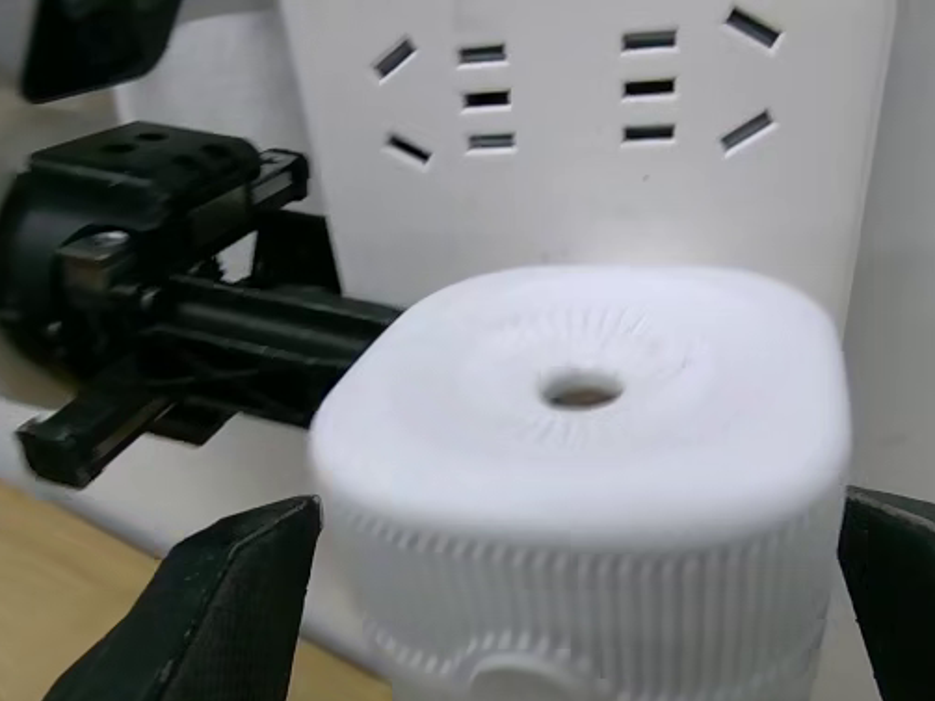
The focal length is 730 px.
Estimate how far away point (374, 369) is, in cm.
9.7
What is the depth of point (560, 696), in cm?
7.7
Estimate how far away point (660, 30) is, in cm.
10.0
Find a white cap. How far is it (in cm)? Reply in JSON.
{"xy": [579, 467], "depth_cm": 7.3}
